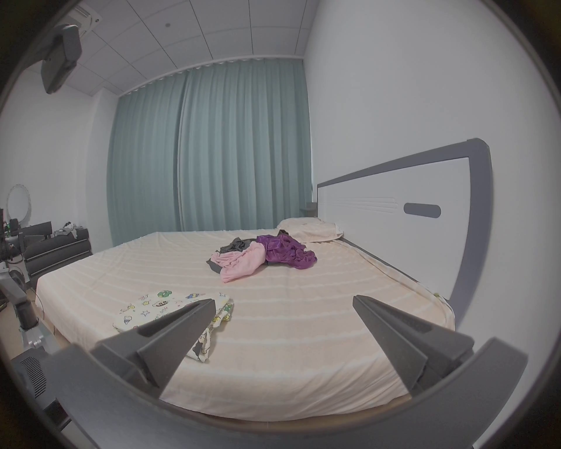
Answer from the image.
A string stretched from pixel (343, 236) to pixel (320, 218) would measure 0.51 m.
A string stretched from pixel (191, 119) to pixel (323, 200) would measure 2.01 m.
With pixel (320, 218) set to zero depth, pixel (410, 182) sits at -1.07 m.
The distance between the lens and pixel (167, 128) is 1.58 m.
